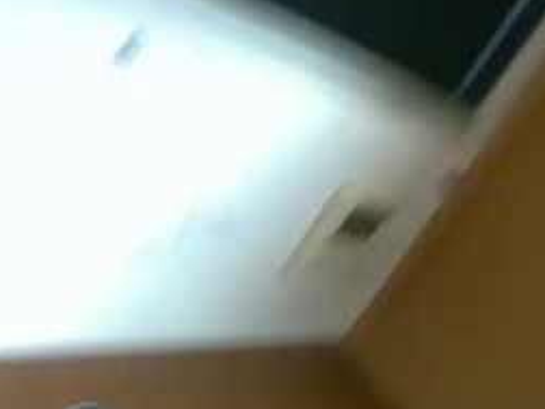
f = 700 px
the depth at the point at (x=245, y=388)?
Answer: About 87.2 centimeters
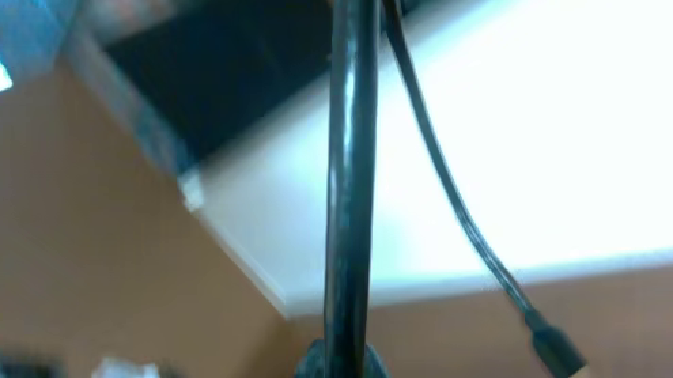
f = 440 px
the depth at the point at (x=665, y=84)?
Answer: About 43.9 centimeters
